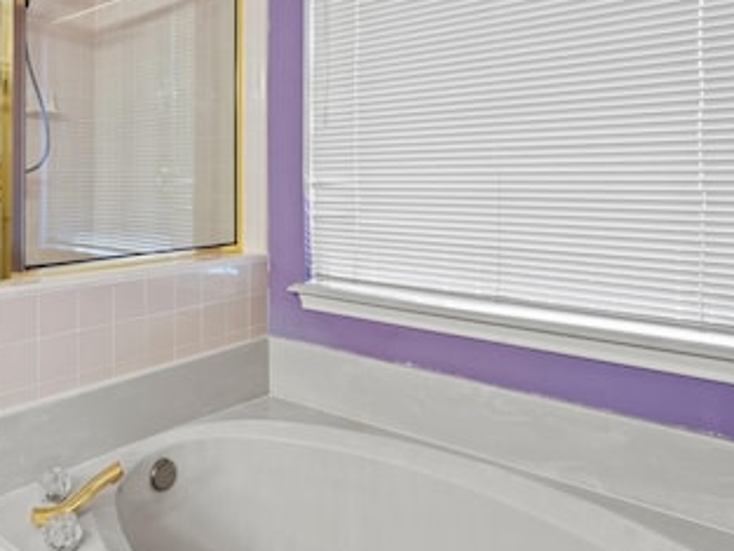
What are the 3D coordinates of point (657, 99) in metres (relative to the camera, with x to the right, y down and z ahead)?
(0.58, -0.38, 1.39)

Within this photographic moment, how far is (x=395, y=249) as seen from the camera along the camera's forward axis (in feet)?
5.78

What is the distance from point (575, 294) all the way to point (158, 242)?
3.68ft

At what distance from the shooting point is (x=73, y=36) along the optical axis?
1.58 meters

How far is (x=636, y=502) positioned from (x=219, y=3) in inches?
69.2

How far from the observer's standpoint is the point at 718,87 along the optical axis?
1.34m

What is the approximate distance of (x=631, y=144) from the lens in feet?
4.69

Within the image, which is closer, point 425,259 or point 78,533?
point 78,533

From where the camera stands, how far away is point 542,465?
1.59 metres

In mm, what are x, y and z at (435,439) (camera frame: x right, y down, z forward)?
(147, 414, 1723)

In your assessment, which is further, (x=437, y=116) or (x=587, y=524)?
(x=437, y=116)

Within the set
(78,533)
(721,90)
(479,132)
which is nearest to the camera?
(78,533)

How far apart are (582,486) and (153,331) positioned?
3.50 feet

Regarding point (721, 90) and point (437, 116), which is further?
point (437, 116)

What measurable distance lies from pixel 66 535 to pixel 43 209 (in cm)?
80

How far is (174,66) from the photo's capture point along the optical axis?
1.88m

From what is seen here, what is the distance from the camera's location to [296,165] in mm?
1875

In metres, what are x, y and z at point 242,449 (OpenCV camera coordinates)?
(-0.34, 0.44, 1.58)

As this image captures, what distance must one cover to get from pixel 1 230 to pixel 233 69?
95 cm

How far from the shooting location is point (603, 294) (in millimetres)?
1514

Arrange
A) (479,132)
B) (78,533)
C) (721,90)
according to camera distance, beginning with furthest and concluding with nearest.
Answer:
(479,132) → (721,90) → (78,533)

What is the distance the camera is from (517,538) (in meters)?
1.41

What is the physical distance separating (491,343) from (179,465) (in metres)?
0.83
